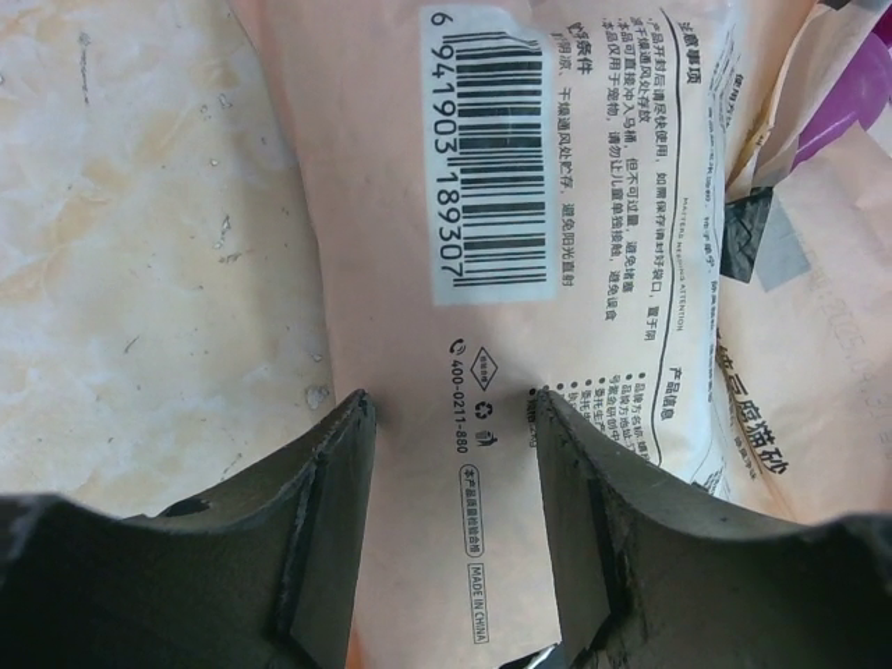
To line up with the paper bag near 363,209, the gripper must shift left.
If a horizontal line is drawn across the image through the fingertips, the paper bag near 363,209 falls above it.
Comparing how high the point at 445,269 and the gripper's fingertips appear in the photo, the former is higher.
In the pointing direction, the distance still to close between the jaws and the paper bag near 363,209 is 3.2cm.
